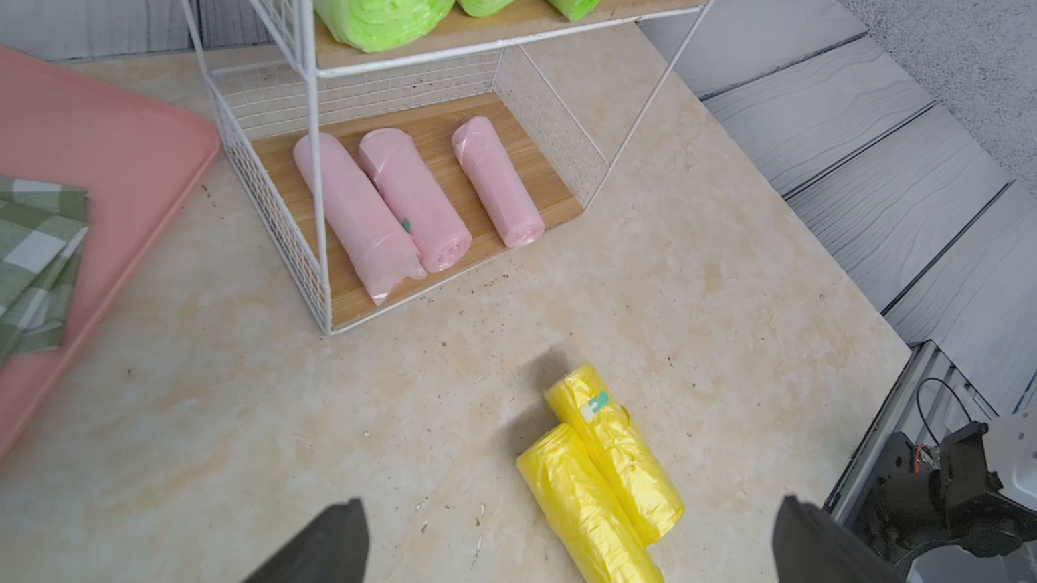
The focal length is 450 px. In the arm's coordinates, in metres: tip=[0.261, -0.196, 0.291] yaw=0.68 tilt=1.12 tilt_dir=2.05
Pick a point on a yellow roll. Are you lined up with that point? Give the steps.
Yellow roll: at (585, 515)
Going straight down, the gripper lands at: (408, 573)
Error right in the picture ≈ 0.114 m
Error up in the picture ≈ 0.033 m
Picture right, in the arm's axes = (cos(yaw), sin(yaw)) = (cos(0.68), sin(0.68)) = (0.778, 0.629)
Picture up, in the arm's axes = (-sin(yaw), cos(yaw)) = (-0.629, 0.778)
Move = error right · picture right + error up · picture up = 0.114 · (0.778, 0.629) + 0.033 · (-0.629, 0.778) = (0.068, 0.097) m
New position = tip + move = (0.261, -0.196) + (0.068, 0.097) = (0.329, -0.099) m
Length of the move = √(0.068² + 0.097²) = 0.118 m
Lined up (within 0.02 m)? 0.118 ≥ 0.02, so no
